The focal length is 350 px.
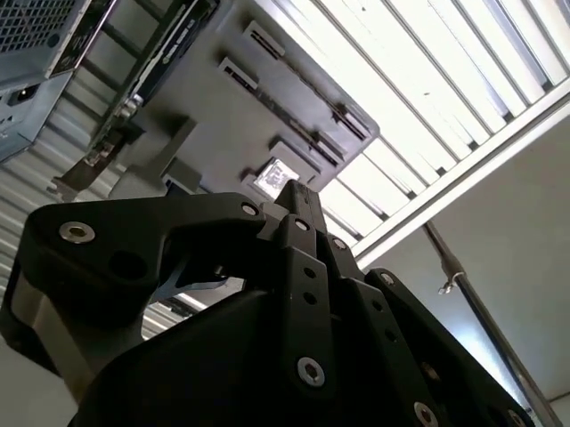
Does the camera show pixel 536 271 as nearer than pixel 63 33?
No

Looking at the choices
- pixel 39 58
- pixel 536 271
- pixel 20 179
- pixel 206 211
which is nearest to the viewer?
pixel 206 211

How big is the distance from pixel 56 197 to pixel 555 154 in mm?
1290

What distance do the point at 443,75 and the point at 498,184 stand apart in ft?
3.048

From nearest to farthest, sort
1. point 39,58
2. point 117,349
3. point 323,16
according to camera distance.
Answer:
point 117,349, point 39,58, point 323,16

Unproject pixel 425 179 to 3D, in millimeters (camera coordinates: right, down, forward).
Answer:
(154, -37, 384)

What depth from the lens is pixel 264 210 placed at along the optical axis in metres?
0.124

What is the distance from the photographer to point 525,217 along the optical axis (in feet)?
3.753

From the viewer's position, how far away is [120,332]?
0.068m

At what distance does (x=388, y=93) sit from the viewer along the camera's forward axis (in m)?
0.335

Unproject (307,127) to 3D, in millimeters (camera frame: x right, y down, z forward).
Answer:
(23, -83, 345)

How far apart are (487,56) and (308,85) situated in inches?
6.49

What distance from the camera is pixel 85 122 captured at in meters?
0.351

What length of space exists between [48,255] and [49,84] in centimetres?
33.5

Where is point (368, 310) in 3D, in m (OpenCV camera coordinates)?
(0.021, 0.024, 0.086)

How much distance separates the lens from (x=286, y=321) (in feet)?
0.237

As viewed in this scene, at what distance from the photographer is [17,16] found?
19.3 centimetres

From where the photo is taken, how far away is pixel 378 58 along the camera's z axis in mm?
318

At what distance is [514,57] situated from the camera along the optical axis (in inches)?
12.52

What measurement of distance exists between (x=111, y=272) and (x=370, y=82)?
1.033 ft

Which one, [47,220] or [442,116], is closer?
[47,220]

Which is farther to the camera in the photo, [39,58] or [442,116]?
[442,116]
